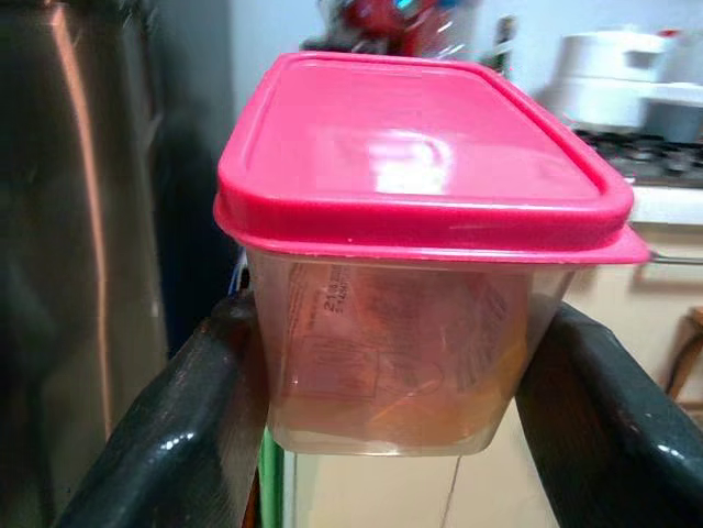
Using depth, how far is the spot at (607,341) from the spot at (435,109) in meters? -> 0.059 meters.
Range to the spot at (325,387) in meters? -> 0.094 meters.
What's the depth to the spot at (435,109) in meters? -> 0.099 meters.
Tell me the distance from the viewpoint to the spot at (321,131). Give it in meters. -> 0.084 meters.
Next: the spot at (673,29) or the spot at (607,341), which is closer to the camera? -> The spot at (607,341).
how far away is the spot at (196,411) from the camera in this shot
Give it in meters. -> 0.060 meters.
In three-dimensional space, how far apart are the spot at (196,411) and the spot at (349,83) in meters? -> 0.085 meters.
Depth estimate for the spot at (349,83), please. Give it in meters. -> 0.111 meters.
